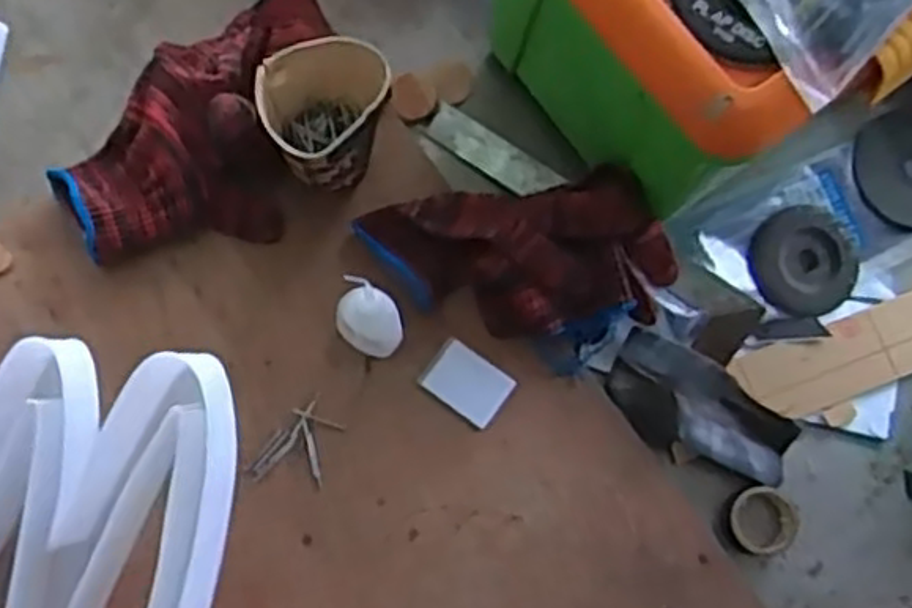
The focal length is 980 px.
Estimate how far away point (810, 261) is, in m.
0.67
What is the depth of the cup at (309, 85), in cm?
62.8
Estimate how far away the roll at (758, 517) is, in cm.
64.0
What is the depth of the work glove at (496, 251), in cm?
63.5
